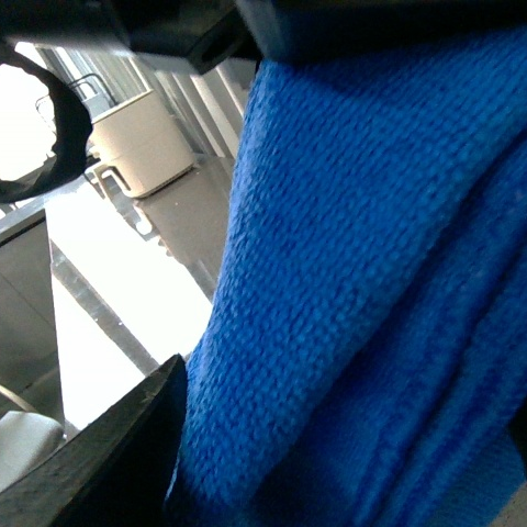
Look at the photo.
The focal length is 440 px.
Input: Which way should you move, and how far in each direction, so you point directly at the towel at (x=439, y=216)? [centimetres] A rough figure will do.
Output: right: 1 cm and up: 4 cm
